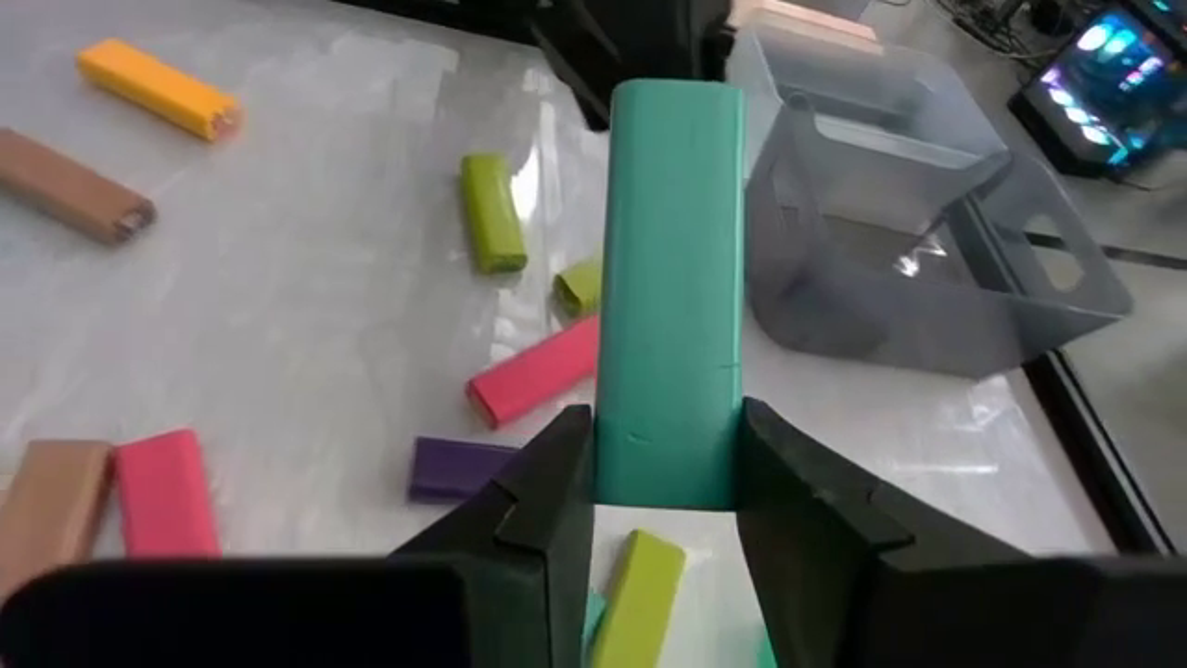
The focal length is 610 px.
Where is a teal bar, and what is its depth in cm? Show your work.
Position in the image: (670, 359)
Endpoints: (667, 505), (674, 80)
Apparent span = sqrt((674 - 667)**2 + (505 - 80)**2) = 425 px
True span ~ 7.6 cm
Distance from the camera = focal length * true span / apparent span = 610 * 7.6 / 425 = 10.9 cm
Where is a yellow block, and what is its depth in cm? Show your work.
Position in the image: (117, 67)
Endpoints: (149, 109), (169, 67)
Apparent span = sqrt((169 - 149)**2 + (109 - 67)**2) = 47 px
True span ~ 2.5 cm
Distance from the camera = focal length * true span / apparent span = 610 * 2.5 / 47 = 32.4 cm
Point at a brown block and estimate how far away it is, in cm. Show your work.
Position in the image: (47, 179)
Endpoints: (55, 215), (81, 166)
Apparent span = sqrt((81 - 55)**2 + (215 - 166)**2) = 55 px
True span ~ 2.5 cm
Distance from the camera = focal length * true span / apparent span = 610 * 2.5 / 55 = 27.7 cm
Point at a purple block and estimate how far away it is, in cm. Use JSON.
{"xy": [455, 464], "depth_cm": 24.7}
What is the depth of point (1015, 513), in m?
0.337
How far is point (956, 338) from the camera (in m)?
0.340
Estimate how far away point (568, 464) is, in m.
0.081
